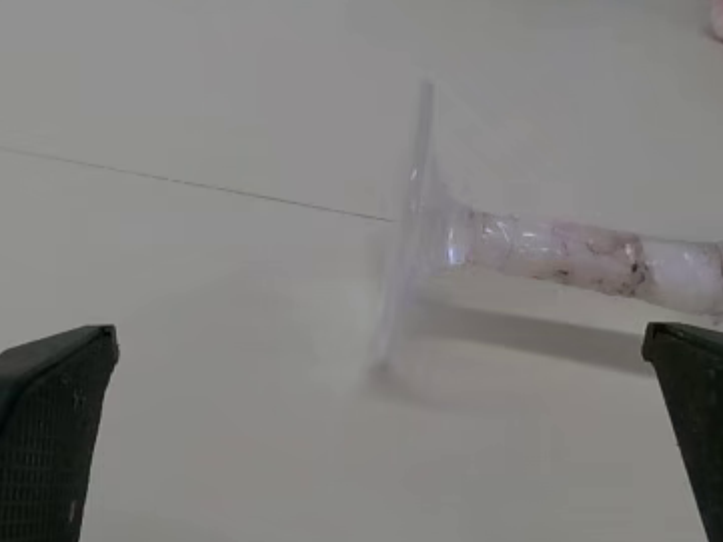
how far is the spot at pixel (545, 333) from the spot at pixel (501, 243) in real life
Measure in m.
0.037
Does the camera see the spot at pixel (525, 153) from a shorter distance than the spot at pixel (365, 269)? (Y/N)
N
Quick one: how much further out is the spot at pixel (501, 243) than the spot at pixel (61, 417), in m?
0.119
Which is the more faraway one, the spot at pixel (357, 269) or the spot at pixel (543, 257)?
spot at pixel (357, 269)
